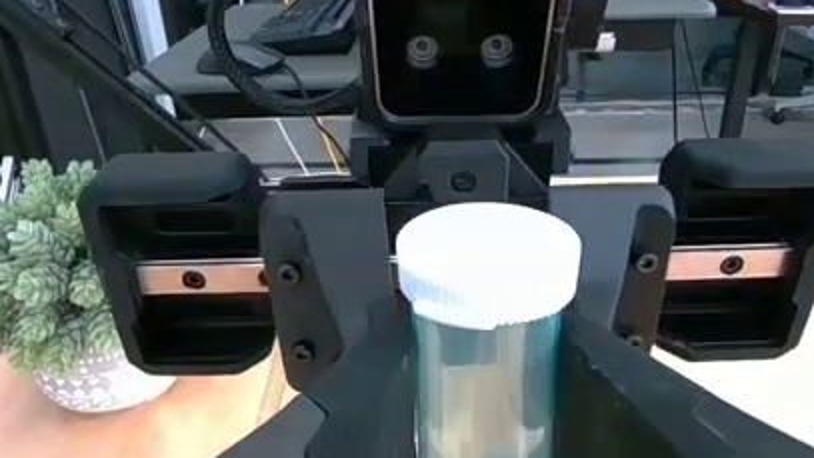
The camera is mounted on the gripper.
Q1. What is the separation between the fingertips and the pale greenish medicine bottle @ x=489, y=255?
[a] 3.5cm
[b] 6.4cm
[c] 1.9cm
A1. c

